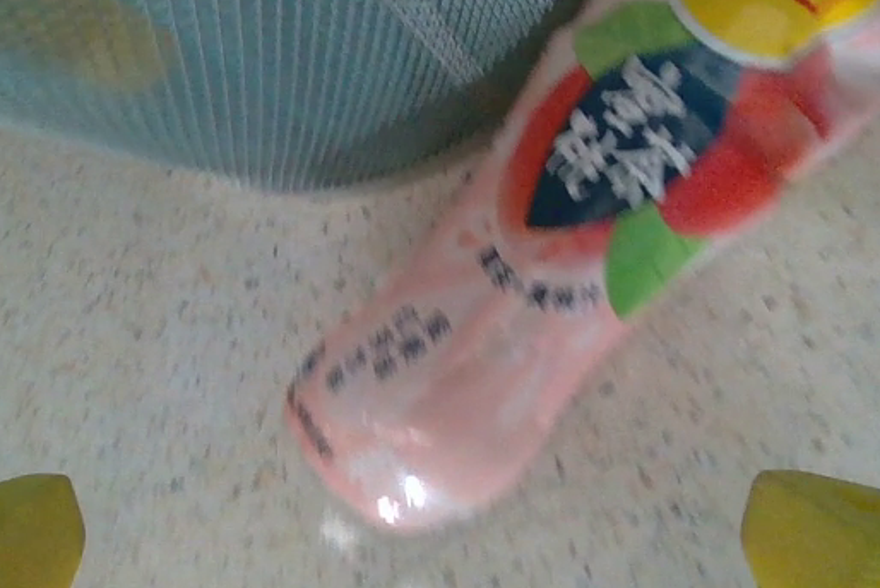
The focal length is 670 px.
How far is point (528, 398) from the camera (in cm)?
15.4
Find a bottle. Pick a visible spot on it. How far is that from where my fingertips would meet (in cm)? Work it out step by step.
Where the fingertips would meet: pixel (409, 508), depth ≈ 9.3 cm
Bottle: pixel (742, 38), depth ≈ 12.9 cm
Forward = object depth - fingertip depth = 12.9 - 9.3 = 3.6 cm
Right of the fingertips ≈ 6.5 cm
Down from the fingertips ≈ -7.7 cm
Distance = √(forward² + right² + down²) = √(3.6² + 6.5² + (-7.7)²) = 10.7 cm
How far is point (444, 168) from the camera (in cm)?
21.8
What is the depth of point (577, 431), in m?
0.19
